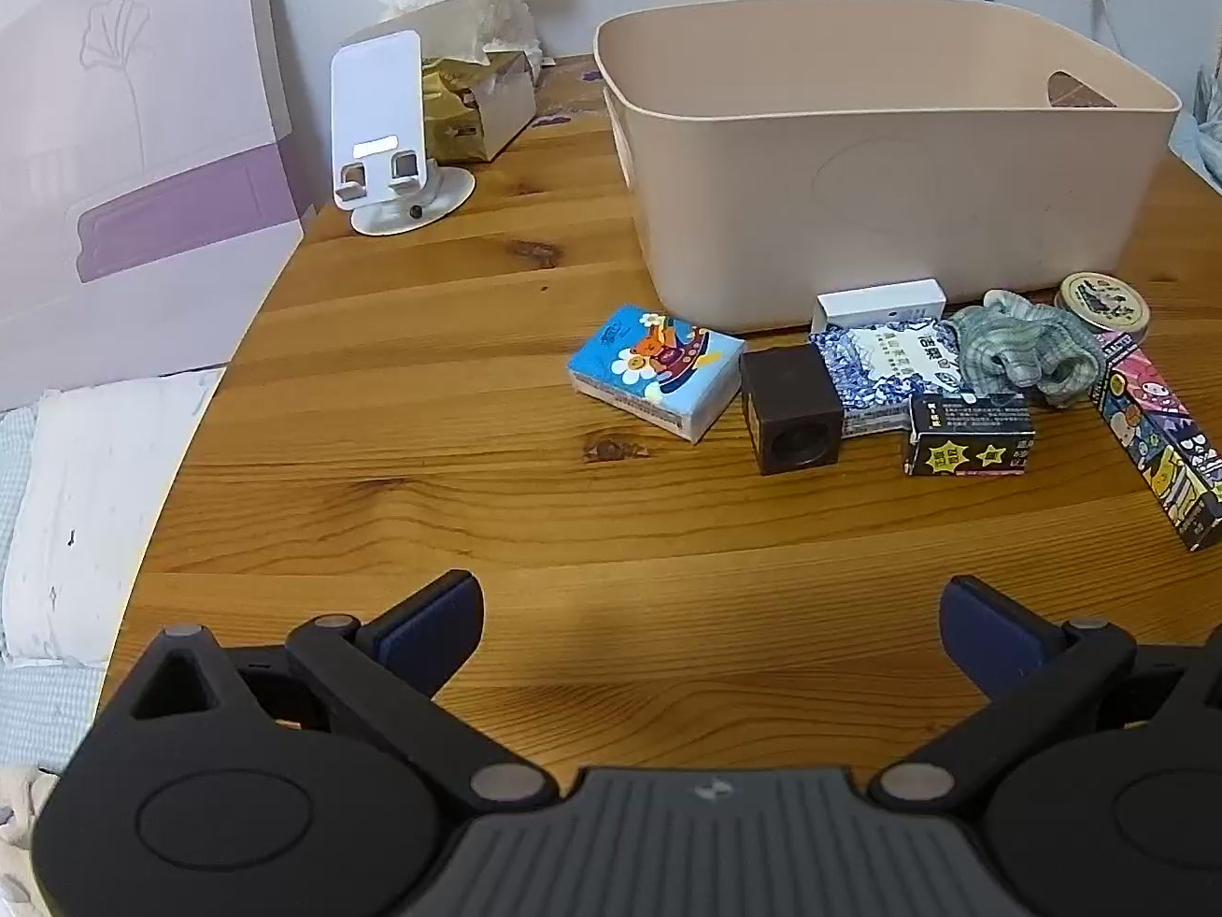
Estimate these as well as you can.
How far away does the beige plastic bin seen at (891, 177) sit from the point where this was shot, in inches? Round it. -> Its depth is about 10 in.
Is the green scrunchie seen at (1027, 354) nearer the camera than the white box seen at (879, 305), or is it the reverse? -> The nearer one is the green scrunchie.
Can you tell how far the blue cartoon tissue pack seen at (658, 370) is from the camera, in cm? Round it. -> It's 29 cm away.
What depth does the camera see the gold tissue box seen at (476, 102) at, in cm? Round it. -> Looks like 46 cm.
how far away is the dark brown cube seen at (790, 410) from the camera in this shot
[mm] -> About 258 mm.
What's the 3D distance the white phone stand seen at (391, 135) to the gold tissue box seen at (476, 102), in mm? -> roughly 92 mm
